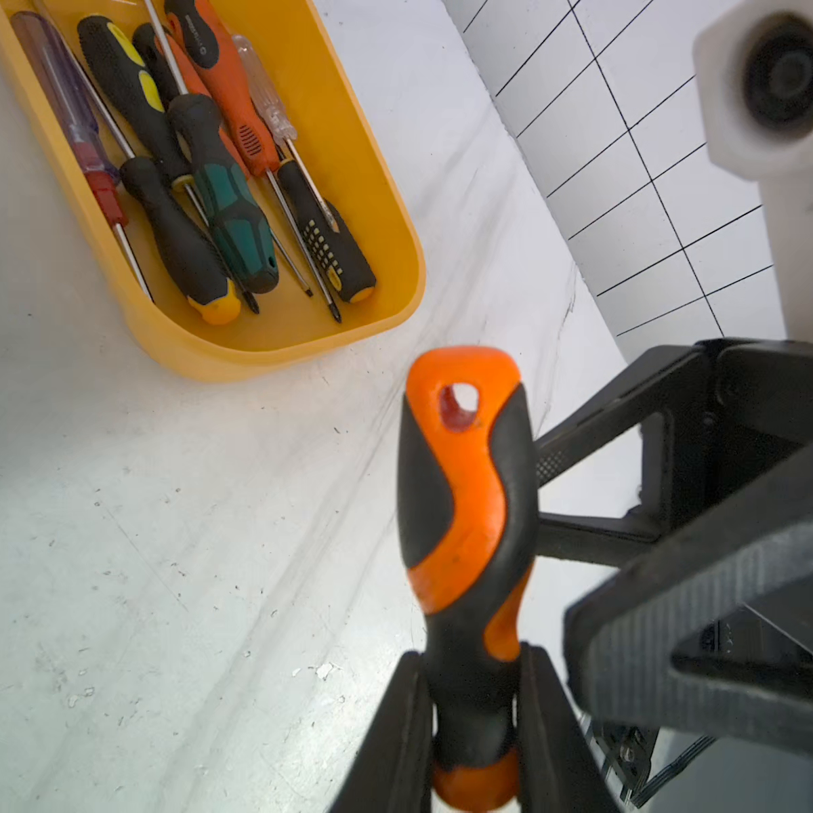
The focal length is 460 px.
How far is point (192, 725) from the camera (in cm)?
20.7
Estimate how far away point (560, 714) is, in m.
0.073
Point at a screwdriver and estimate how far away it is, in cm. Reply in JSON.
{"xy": [467, 527], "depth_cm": 7.0}
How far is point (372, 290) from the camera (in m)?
0.306
